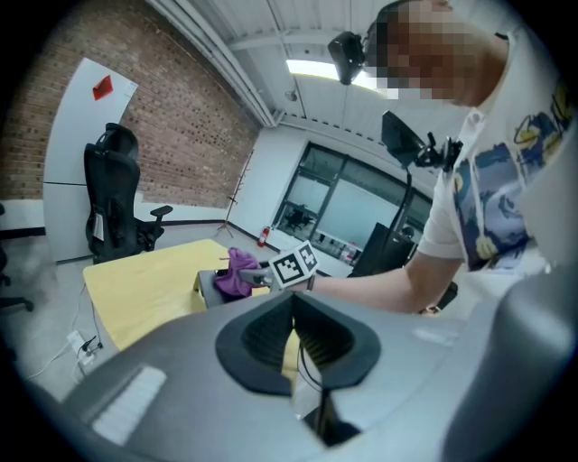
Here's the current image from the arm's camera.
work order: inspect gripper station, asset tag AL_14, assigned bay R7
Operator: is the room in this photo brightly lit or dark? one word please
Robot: bright
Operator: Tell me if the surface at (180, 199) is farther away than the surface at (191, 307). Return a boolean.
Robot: True
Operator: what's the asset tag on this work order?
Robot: the asset tag is AL_14.
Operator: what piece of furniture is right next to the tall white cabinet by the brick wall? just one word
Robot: chair
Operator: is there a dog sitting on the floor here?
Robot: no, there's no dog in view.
